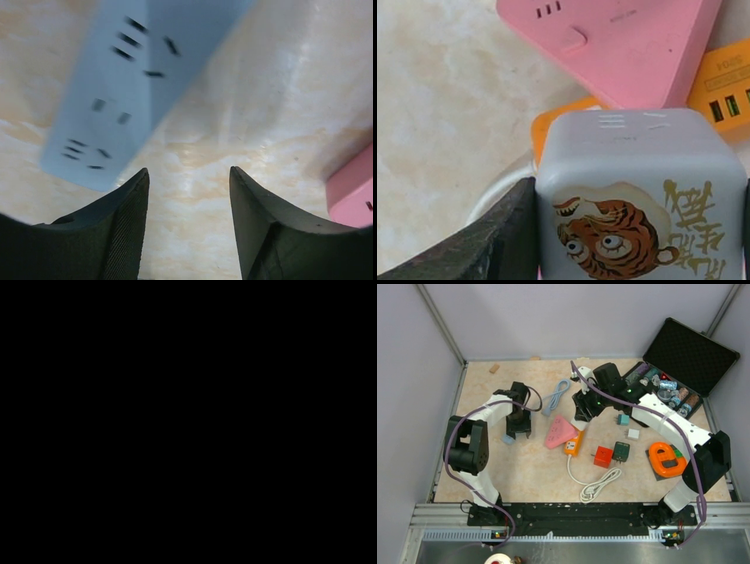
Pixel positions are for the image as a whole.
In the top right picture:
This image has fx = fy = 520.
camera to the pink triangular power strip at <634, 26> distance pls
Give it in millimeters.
287 mm or so.
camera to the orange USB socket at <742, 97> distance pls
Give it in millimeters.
Looks like 278 mm.
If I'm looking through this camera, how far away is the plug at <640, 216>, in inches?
I'd say 5 in.
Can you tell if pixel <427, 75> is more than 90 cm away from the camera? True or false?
false
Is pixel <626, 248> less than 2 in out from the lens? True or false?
false
